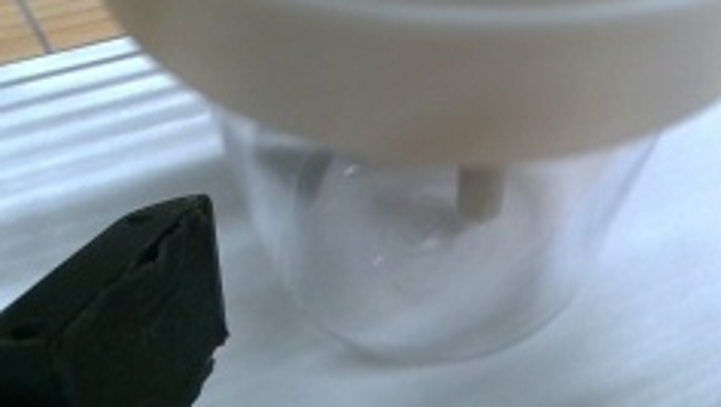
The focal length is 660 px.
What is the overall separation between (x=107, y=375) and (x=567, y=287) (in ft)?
0.32

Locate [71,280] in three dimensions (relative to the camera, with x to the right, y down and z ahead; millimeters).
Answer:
(-30, 8, 74)

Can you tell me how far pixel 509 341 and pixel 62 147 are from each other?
0.389ft

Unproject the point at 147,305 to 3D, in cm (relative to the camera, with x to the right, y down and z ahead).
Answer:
(-2.3, 1.1, 7.6)

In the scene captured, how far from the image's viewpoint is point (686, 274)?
0.475ft

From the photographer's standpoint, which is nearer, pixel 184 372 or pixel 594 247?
pixel 184 372

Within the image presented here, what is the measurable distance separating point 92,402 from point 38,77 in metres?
0.14

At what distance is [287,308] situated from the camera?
0.478 ft

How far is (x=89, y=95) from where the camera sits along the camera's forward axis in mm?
181

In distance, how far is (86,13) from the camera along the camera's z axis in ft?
0.71

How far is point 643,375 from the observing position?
13.3 cm

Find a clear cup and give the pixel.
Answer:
(403,280)

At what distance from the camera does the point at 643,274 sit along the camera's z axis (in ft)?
0.48

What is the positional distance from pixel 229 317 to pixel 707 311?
0.344 feet

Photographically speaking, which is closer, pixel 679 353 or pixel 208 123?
pixel 679 353

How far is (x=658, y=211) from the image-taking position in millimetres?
154

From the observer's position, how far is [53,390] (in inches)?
2.54

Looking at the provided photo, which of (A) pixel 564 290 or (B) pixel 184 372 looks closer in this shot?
(B) pixel 184 372
